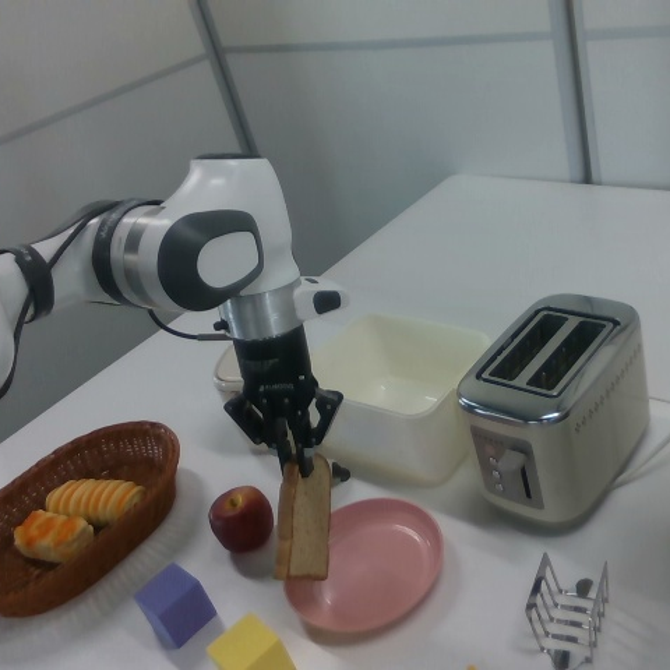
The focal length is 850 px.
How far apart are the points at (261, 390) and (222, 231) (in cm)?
21.7
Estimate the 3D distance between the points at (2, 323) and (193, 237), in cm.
18.5
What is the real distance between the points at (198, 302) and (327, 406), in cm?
20.0
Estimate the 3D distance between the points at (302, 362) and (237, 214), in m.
0.18
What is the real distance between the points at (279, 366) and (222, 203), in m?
0.18
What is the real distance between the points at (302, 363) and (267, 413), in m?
0.07
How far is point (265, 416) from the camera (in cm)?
91.6
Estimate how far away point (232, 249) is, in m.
0.77
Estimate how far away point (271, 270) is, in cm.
83.3
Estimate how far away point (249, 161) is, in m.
0.80
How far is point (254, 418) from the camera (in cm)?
94.2
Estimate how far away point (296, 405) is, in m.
0.91
